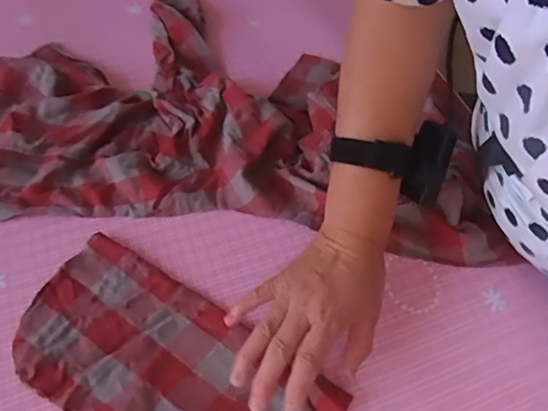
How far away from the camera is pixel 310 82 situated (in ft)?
2.154

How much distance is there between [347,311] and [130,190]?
26.5 centimetres

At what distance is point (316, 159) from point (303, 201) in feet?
0.151

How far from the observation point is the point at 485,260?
0.513 m

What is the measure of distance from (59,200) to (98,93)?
0.139 m

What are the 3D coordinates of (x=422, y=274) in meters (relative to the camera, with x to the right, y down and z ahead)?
(0.147, 0.067, 0.515)

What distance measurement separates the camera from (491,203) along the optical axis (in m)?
0.458

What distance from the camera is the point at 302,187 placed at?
0.550 m

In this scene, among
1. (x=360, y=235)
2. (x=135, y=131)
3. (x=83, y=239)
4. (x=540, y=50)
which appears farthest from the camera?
(x=135, y=131)

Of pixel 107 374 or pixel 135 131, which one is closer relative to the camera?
pixel 107 374

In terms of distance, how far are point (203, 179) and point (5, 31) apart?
1.318 feet

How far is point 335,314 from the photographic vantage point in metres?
0.415

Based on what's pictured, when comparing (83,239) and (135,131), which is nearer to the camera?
(83,239)

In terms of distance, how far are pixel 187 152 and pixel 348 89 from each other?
0.738 feet

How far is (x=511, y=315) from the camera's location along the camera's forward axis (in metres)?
0.485

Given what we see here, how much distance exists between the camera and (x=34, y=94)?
2.061ft

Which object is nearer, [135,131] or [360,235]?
[360,235]

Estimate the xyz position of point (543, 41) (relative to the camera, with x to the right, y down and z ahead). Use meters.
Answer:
(0.127, -0.077, 0.241)

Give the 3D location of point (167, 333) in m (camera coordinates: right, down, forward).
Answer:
(-0.090, 0.110, 0.471)

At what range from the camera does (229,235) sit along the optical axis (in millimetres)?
539

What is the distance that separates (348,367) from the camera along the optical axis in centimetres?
44.2

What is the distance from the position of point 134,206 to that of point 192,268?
0.300 feet

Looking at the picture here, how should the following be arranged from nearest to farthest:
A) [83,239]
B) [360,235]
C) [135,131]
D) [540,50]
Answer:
[540,50] < [360,235] < [83,239] < [135,131]
